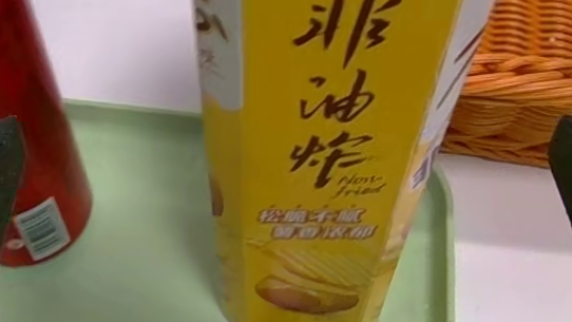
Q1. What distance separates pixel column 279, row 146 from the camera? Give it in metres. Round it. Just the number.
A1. 0.16

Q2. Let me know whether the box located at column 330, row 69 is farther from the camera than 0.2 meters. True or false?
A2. false

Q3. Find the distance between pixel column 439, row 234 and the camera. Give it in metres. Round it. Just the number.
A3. 0.30

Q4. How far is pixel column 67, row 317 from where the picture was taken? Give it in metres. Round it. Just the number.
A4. 0.28

